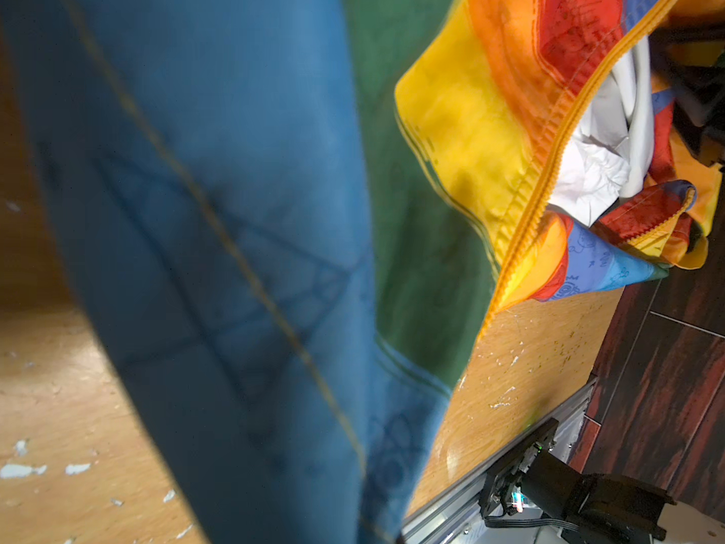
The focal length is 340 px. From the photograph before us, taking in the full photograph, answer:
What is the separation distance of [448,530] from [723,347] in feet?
1.74

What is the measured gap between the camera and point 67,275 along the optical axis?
92 mm

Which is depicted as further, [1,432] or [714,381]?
[714,381]

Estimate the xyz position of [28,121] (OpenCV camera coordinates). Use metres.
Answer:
(-0.079, -0.033, 0.075)

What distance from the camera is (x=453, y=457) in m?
0.33

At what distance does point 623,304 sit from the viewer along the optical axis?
654 millimetres

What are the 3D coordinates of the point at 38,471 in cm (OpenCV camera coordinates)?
(-10.3, 5.9, 10.1)

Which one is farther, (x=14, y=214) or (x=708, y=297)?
(x=708, y=297)

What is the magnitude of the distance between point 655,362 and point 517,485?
14.95 inches

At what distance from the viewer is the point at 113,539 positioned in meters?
0.12

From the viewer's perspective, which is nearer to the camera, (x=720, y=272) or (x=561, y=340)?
(x=561, y=340)

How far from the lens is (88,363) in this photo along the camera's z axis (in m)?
0.10

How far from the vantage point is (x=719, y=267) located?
0.56 meters

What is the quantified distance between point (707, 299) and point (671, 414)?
193mm

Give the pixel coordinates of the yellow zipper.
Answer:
(547, 174)

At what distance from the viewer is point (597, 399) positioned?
694mm

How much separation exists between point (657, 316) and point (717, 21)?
53.1 centimetres

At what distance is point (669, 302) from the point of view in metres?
0.61
